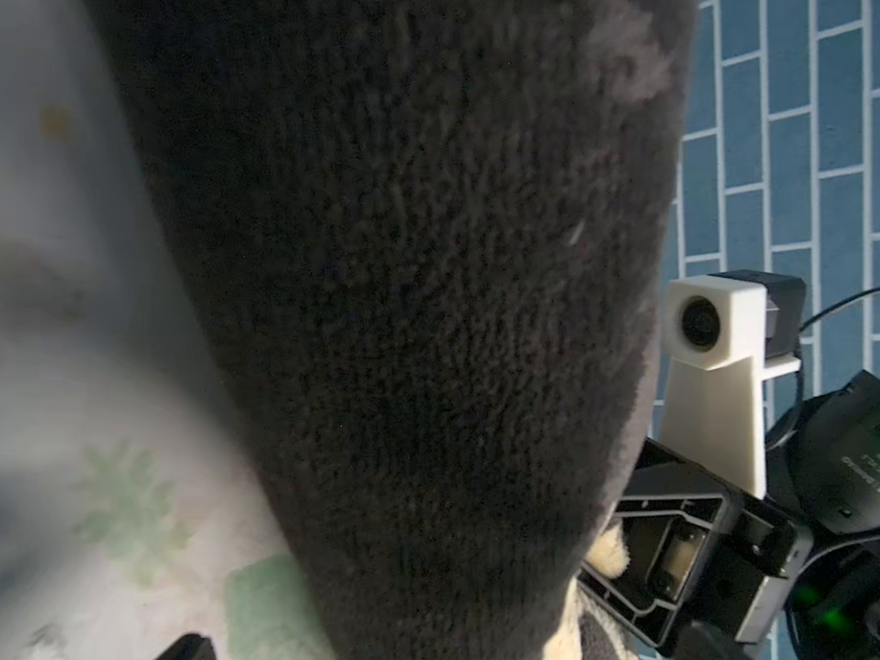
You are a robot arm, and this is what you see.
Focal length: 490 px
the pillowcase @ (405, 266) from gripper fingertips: 0.07 meters
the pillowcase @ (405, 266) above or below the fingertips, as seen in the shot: above
